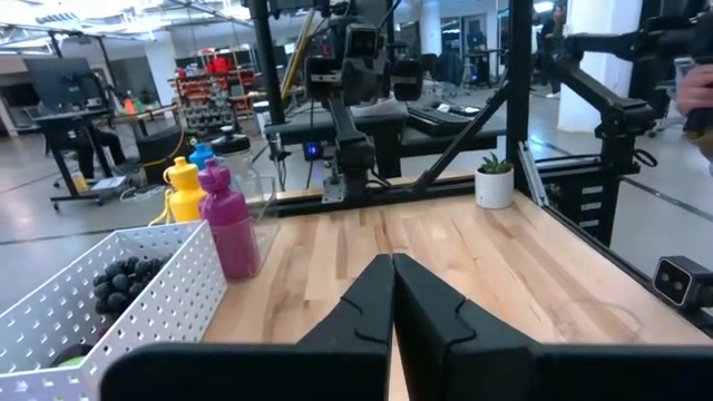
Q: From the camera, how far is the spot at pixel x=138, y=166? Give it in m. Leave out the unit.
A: 4.18
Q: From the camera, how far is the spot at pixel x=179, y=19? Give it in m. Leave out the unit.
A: 4.37
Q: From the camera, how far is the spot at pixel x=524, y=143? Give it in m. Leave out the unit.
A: 0.78
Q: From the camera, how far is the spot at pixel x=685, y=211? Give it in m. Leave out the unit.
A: 2.32
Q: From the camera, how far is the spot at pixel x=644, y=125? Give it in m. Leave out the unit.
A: 0.75
